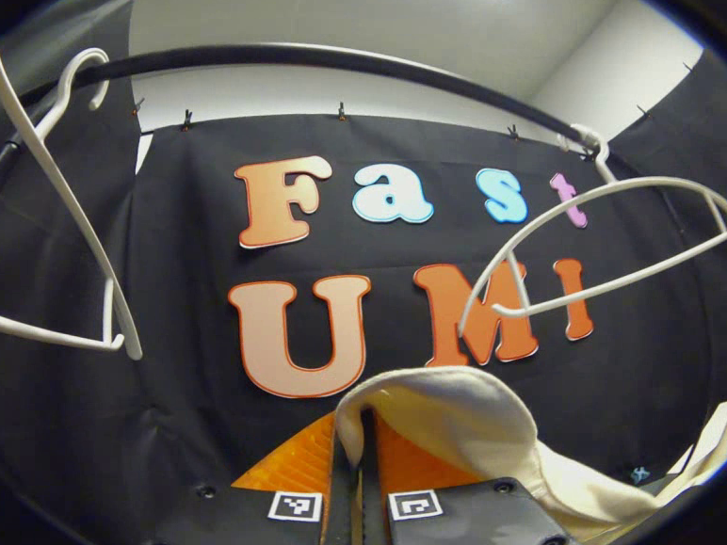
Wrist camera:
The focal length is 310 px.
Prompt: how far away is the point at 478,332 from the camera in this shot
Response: Maybe 26.8 inches.

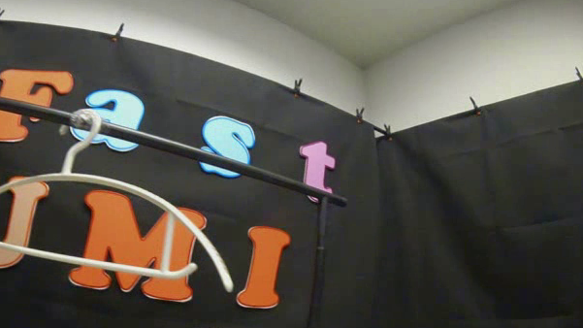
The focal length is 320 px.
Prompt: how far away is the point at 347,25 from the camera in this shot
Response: Maybe 111.1 inches.

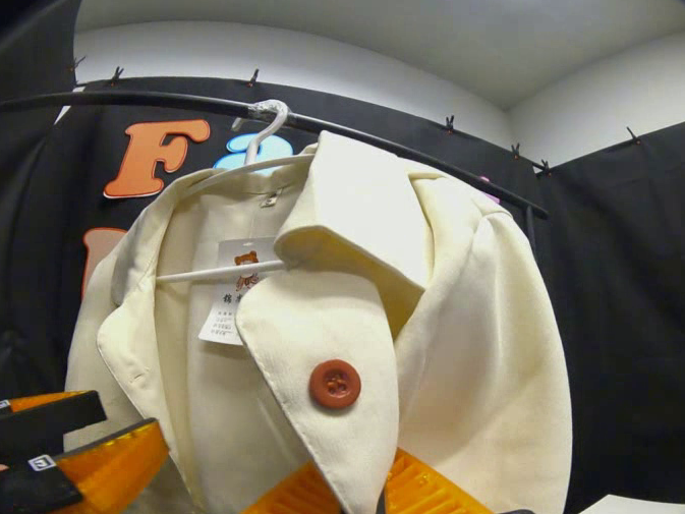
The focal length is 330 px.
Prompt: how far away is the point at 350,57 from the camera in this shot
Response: Maybe 89.0 inches.

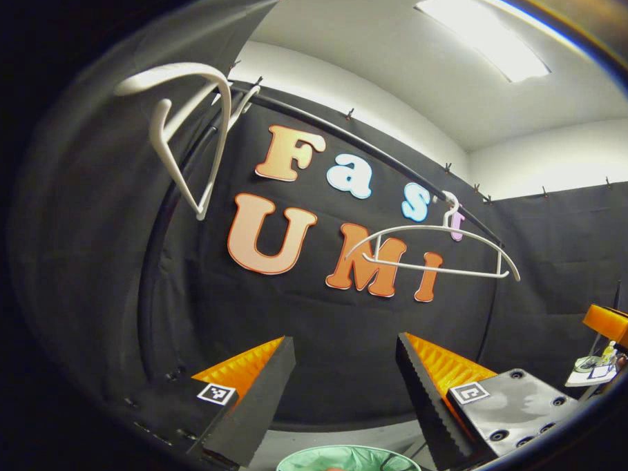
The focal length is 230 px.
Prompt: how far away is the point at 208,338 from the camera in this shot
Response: Maybe 28.5 inches.

